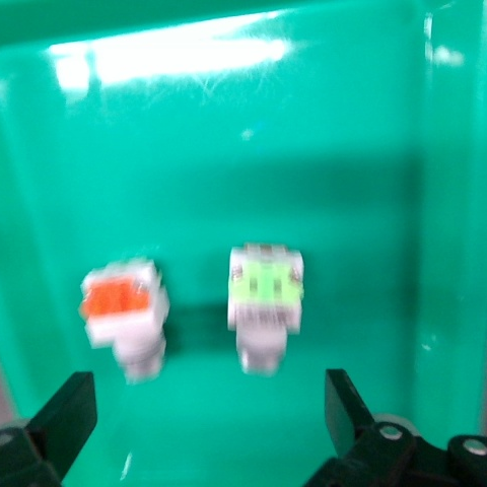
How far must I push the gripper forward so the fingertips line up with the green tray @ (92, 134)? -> About 54 mm.
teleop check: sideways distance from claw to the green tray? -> Left 66 mm.
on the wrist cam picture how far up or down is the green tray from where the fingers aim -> Up 118 mm.
